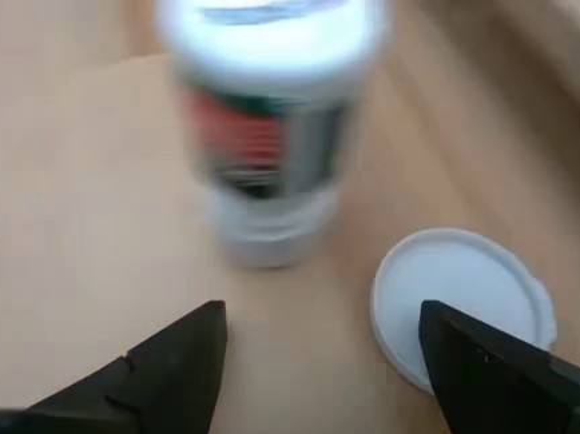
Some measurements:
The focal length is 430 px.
finger alignment to the small white bottle (inches) = 0.5 left and 2.3 up
the white lid near (445,266) L/R = right
